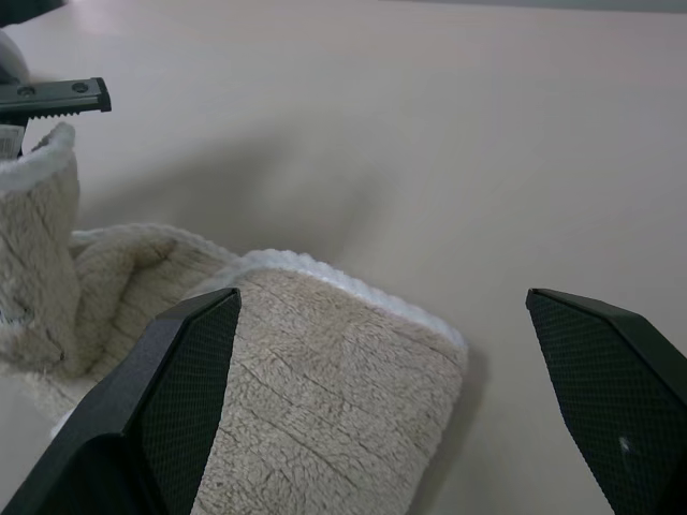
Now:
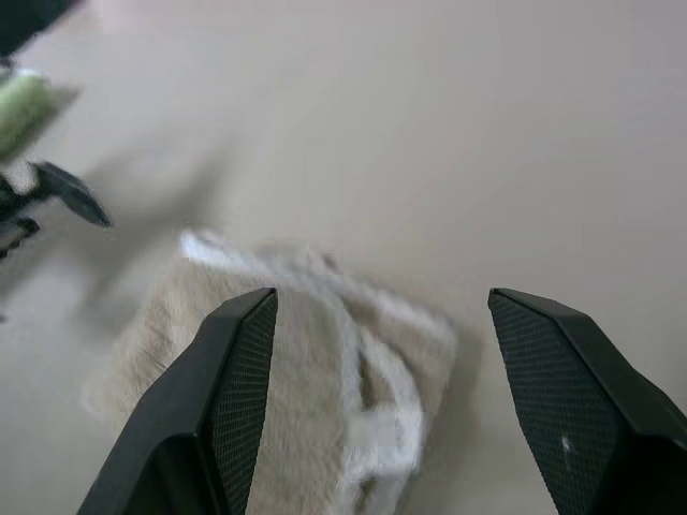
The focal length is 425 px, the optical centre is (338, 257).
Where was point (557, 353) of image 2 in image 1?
on the gripper
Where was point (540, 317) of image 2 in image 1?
on the gripper
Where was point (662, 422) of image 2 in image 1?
on the gripper
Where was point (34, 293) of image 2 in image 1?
out of view
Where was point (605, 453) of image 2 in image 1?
on the gripper
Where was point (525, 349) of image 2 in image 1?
on the gripper
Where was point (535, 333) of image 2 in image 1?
on the gripper
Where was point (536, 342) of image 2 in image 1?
on the gripper
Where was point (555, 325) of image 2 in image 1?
on the gripper
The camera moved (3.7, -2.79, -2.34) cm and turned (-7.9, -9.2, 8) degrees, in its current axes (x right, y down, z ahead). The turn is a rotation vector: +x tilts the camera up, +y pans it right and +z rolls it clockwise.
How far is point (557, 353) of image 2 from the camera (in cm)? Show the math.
Same point in image 1: it moves with the camera, so can't triangulate
Depth by eye: about 7.2 cm
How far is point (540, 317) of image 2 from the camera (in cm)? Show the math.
Same point in image 1: it moves with the camera, so can't triangulate
Depth by eye: about 7.9 cm
